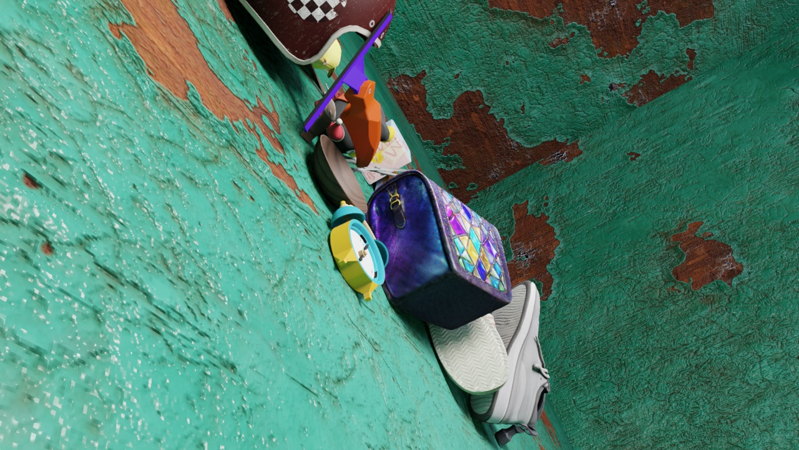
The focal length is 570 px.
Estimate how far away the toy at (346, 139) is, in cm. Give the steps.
Opposite edges: (320, 118), (394, 134)
Actual size parallel to the image plane ≈ 11.9 cm
Size in the image = √((394 - 320)² + (134 - 118)²) = 76 px
Depth = focal length · actual size / size in the image = 570 · 11.9 / 76 = 89.2 cm
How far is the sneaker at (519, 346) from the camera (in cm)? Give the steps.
Opposite edges: (532, 281), (494, 424)
Actual size parallel to the image plane ≈ 25.1 cm
Size in the image = √((532 - 494)² + (424 - 281)²) = 148 px
Depth = focal length · actual size / size in the image = 570 · 25.1 / 148 = 96.7 cm
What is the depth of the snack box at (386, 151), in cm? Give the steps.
Opposite edges: (361, 173), (409, 148)
Actual size parallel to the image plane ≈ 10.3 cm
Size in the image = √((409 - 361)² + (173 - 148)²) = 54 px
Depth = focal length · actual size / size in the image = 570 · 10.3 / 54 = 108.7 cm
